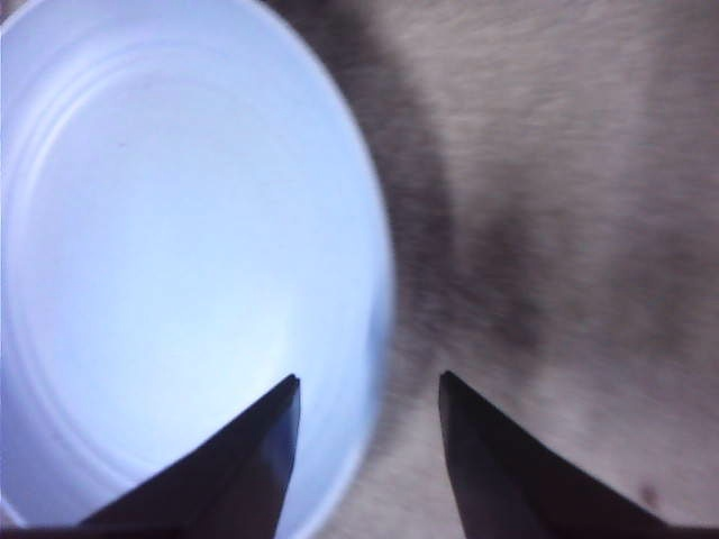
How far off is the surface at (139, 440) from whoever took this picture? Report lengths in mm.
188
Which one is more in the foreground, the surface at (378, 21) or the surface at (660, 91)?
surface at (660, 91)
Estimate the camera's range to the surface at (364, 372). Report lengths in mm.
155
Please report the distance between the lens and the surface at (45, 27). Report lengths in mm.
193
Between the surface at (552, 502) and the surface at (21, 174), which is at greater depth?
surface at (21, 174)
For the log: distance between the surface at (378, 21) and the surface at (364, 372)? Report lengths in mm.
105
